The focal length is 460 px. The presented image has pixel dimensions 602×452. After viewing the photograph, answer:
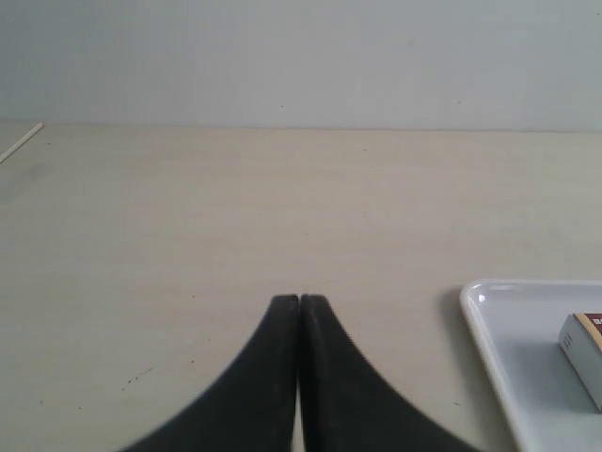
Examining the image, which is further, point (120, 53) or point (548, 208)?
point (120, 53)

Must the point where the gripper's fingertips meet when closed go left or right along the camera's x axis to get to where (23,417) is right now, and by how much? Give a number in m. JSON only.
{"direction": "left", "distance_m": 0.174}

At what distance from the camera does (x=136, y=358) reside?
13.04 inches

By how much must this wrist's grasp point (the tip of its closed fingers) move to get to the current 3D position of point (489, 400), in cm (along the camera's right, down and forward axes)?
(12.2, 9.5, 18.4)

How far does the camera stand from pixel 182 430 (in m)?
0.062

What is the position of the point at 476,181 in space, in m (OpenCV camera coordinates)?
(0.209, -0.028, 0.549)

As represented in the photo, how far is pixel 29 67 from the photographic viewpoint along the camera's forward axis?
2.114 ft

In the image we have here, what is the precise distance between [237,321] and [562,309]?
25.9cm

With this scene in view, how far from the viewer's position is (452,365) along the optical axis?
12.84 inches

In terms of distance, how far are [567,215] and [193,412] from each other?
51.1cm

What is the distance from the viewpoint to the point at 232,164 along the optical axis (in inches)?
23.03

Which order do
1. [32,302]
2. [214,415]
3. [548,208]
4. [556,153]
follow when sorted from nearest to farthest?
[214,415] → [32,302] → [548,208] → [556,153]

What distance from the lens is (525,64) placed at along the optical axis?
622mm

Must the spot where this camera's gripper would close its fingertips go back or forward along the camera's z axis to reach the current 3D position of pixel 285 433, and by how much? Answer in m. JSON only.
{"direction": "back", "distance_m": 0.057}

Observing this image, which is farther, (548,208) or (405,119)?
(405,119)

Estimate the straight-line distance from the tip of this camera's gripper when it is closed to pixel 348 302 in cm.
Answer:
26.6

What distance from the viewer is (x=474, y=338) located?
0.344 meters

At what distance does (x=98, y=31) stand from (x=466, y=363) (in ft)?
1.920

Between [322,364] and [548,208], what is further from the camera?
[548,208]

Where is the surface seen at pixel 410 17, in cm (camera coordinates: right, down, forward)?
(14.1, -23.7, 59.1)

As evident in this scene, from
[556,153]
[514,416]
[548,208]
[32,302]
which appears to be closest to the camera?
[514,416]

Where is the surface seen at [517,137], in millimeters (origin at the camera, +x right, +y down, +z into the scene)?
(306, -95, 654)

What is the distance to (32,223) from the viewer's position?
0.471 metres

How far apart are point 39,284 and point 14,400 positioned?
0.116 metres

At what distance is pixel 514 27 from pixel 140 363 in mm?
577

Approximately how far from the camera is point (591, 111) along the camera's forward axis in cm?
65.8

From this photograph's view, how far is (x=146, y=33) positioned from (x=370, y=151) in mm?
333
